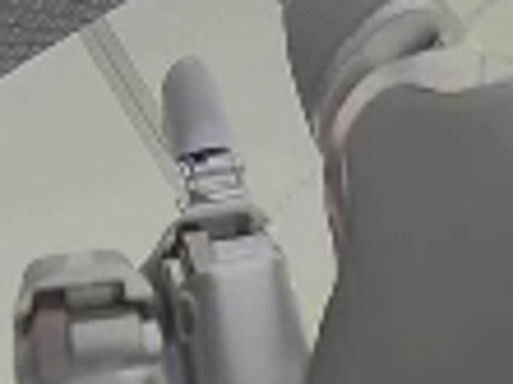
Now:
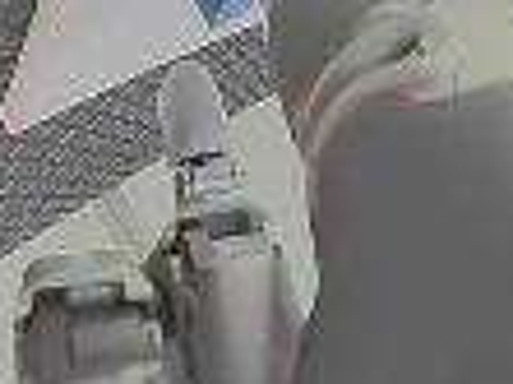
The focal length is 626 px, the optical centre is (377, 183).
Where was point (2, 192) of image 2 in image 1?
out of view
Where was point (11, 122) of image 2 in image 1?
out of view
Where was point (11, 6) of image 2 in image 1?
out of view
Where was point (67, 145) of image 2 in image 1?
out of view
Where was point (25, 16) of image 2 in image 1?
out of view
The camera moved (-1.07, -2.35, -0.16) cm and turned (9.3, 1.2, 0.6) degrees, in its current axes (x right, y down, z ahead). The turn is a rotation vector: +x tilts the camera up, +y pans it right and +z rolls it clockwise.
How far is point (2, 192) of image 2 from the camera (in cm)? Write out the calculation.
Same point in image 1: out of view, so can't triangulate
Estimated depth ≈ 21.0 cm
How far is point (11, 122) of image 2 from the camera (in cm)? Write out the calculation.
Same point in image 1: out of view, so can't triangulate
Estimated depth ≈ 16.5 cm
